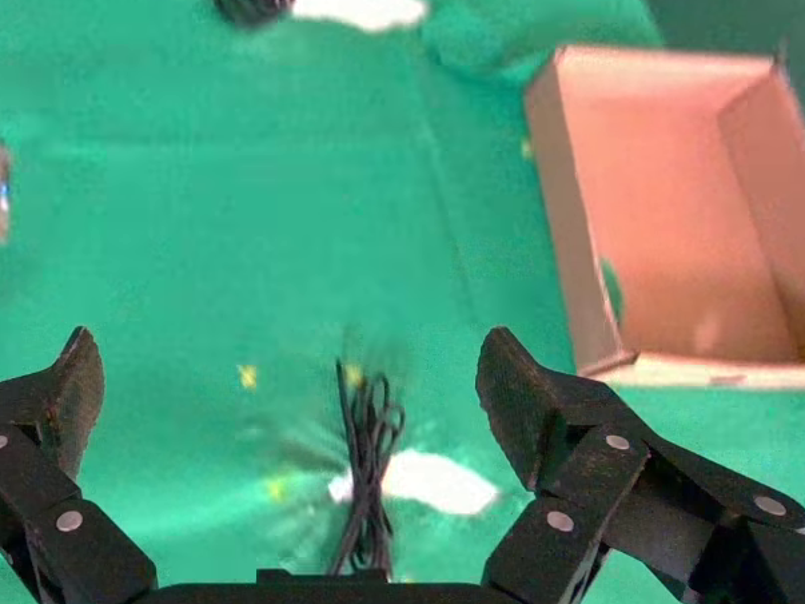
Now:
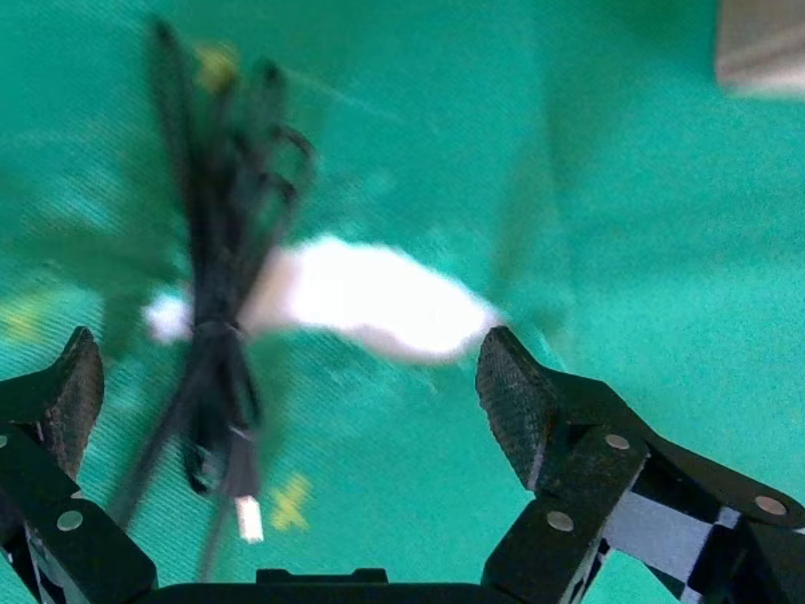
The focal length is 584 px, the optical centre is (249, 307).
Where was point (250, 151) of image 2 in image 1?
[373, 410]
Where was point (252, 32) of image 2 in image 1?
[370, 359]
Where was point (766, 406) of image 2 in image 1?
hidden
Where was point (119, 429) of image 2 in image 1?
[318, 545]
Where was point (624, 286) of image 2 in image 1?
hidden
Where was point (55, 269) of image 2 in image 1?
[288, 463]
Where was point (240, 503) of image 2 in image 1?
hidden
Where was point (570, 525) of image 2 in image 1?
on the gripper
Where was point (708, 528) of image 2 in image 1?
on the gripper
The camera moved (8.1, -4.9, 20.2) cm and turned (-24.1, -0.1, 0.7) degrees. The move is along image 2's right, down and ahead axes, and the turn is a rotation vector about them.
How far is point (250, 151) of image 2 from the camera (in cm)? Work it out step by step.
Match in image 1: (373, 410)
Lens distortion: small
Without the rotation = (373, 410) rotated by (24.1, 0.1, -0.7) degrees = (376, 159)
Disparity in x = 376 - 250 = 126 px
Pixels from centre = 376 - 249 = 127 px
Depth = (focal length · move right - pixels from centre · move ahead) / disparity = (584 · 8.1 - 127 · 20.2) / 126 = (4730.4 - 2565.4) / 126 = 2165 / 126 = 17.2 cm
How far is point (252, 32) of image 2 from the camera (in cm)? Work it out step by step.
Match in image 1: (370, 359)
Lens distortion: small
Without the rotation = (370, 359) rotated by (24.1, 0.1, -0.7) degrees = (377, 104)
Disparity in x = 377 - 252 = 125 px
Pixels from centre = 377 - 249 = 128 px
Depth = (focal length · move right - pixels from centre · move ahead) / disparity = (584 · 8.1 - 128 · 20.2) / 125 = (4730.4 - 2585.6) / 125 = 2144.8 / 125 = 17.2 cm
